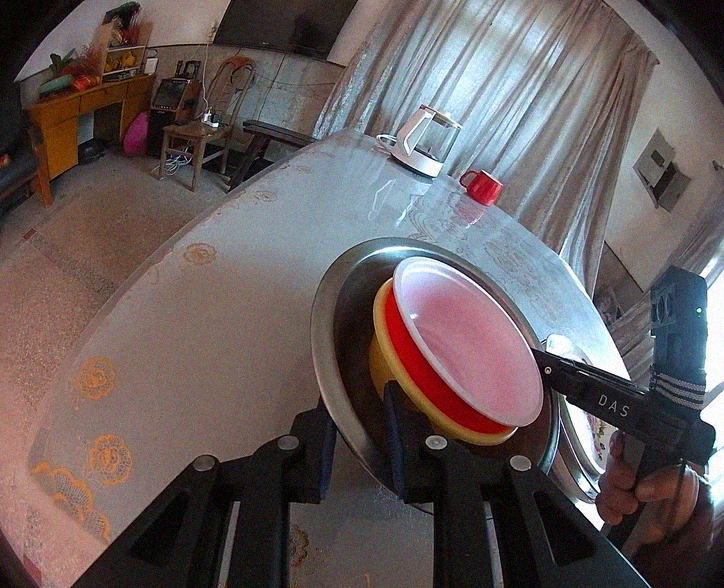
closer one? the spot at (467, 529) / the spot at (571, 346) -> the spot at (467, 529)
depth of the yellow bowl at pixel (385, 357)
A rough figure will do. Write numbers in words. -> twelve centimetres
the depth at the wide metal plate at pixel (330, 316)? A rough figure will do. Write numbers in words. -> thirteen centimetres
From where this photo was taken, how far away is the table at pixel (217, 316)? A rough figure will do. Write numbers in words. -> sixteen centimetres
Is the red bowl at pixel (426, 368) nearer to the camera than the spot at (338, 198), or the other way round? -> the red bowl at pixel (426, 368)
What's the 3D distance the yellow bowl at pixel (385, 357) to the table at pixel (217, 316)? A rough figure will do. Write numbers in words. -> eleven centimetres
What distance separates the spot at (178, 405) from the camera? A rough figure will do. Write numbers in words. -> eleven centimetres
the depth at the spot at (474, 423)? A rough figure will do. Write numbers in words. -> eleven centimetres
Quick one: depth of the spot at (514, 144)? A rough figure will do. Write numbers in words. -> one hundred thirty-six centimetres
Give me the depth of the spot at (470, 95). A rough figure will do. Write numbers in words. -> one hundred twenty-two centimetres
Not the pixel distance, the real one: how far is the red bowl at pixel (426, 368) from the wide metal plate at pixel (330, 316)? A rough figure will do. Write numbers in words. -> five centimetres
